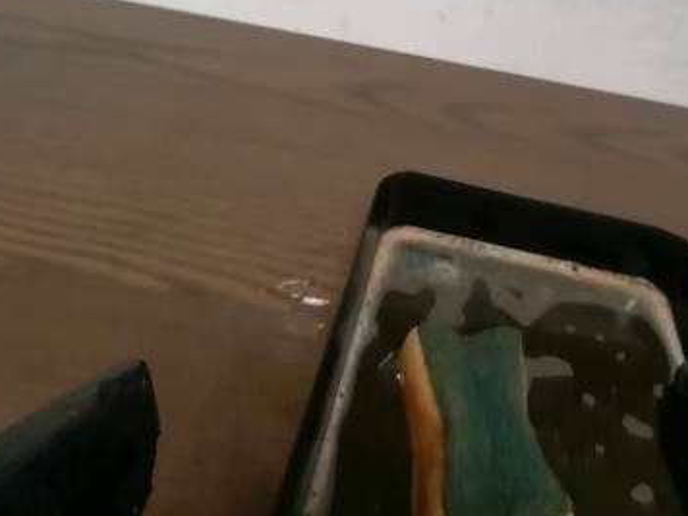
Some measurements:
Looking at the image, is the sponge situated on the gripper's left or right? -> right
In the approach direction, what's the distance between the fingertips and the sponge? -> 84 mm
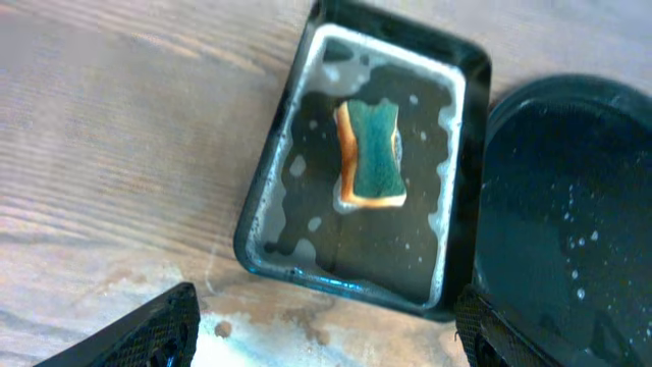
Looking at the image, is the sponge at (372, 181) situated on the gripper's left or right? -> right
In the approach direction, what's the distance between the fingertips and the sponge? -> 179 mm
